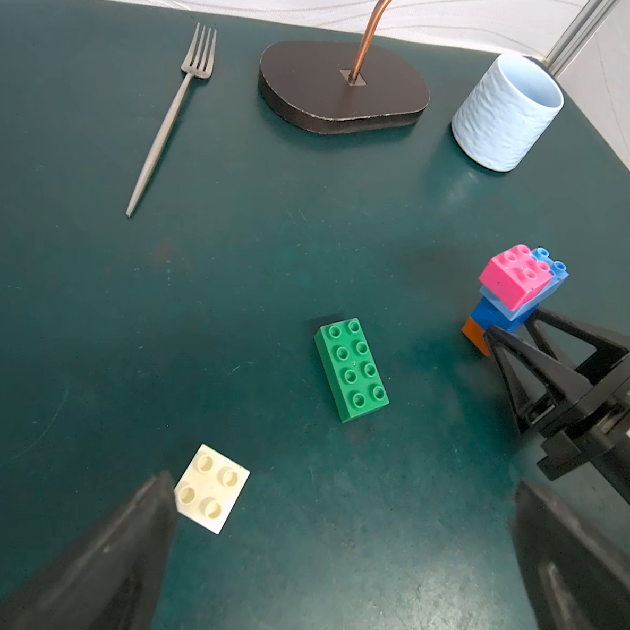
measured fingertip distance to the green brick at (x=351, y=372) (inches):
5.9
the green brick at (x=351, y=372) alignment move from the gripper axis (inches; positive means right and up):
[0.1, -2.4]
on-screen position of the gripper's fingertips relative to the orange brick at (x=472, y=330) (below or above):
below
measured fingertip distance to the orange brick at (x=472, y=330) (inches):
9.5
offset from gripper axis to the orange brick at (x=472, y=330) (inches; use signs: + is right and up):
[4.3, -2.8]
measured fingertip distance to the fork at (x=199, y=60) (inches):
16.1
